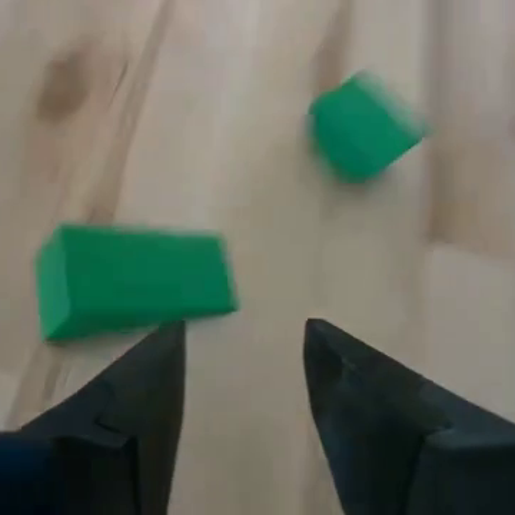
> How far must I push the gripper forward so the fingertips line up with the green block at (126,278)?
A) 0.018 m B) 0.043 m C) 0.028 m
B) 0.043 m
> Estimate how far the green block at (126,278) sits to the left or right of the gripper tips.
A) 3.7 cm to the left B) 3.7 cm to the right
A) 3.7 cm to the left
